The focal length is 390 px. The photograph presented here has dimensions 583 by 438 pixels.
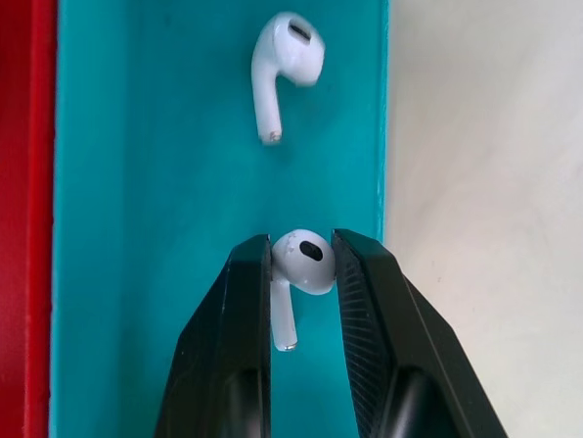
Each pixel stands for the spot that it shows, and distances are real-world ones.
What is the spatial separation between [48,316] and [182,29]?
87 mm

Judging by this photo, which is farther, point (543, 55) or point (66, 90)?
point (543, 55)

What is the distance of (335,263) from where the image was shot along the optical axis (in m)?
0.097

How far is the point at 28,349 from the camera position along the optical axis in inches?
3.10

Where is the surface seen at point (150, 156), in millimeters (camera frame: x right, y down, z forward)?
(-43, -19, 116)

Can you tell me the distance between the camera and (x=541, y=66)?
137mm

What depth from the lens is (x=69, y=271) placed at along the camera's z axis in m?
0.080

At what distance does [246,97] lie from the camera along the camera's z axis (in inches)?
4.70

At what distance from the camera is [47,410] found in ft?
0.261

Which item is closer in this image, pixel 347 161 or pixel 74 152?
pixel 74 152

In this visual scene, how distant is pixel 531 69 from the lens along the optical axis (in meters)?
0.137

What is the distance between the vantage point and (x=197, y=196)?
0.119 m

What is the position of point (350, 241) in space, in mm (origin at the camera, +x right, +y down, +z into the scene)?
(13, 5, 85)

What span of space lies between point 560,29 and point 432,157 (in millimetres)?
66

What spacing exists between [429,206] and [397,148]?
2.3 centimetres

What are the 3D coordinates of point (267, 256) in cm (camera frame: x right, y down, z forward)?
(-0.5, 0.8, 8.6)

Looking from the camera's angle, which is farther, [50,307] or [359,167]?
[359,167]

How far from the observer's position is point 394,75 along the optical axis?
131 mm

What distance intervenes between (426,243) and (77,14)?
0.120 metres

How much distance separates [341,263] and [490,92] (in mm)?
92

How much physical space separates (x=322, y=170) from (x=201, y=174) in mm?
38
